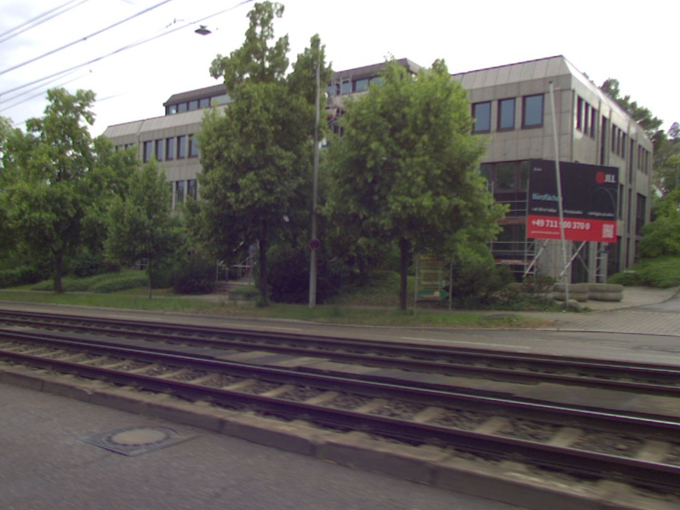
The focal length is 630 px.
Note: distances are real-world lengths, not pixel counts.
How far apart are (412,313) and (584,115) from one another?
61.8ft

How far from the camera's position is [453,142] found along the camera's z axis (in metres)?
20.7

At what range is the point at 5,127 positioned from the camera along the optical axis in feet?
129

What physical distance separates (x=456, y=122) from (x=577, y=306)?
7.70 meters

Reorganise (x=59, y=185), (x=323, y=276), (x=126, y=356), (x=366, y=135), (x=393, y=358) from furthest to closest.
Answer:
(x=59, y=185) → (x=323, y=276) → (x=366, y=135) → (x=393, y=358) → (x=126, y=356)

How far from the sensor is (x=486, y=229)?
853 inches

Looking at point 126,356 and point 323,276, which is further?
point 323,276

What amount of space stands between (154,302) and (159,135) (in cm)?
2012

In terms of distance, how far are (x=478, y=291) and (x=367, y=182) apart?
7.26 metres

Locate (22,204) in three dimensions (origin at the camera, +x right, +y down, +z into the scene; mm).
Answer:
(-16379, -2553, 30630)

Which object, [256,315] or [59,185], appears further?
[59,185]

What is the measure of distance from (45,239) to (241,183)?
19.2m

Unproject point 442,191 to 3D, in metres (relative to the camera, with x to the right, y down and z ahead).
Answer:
(3.20, -1.99, 21.07)

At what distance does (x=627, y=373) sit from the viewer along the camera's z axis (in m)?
9.28

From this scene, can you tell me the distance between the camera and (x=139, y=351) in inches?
424

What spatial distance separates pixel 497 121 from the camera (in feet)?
114

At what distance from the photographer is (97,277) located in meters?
44.4

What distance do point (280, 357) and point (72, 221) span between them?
90.6 ft

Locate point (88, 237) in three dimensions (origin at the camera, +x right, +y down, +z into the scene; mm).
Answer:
(-13716, -946, 32856)

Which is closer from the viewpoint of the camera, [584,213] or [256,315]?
[256,315]

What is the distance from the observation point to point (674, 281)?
33009mm

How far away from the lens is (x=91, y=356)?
1042cm

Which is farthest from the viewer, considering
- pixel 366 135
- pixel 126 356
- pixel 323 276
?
pixel 323 276
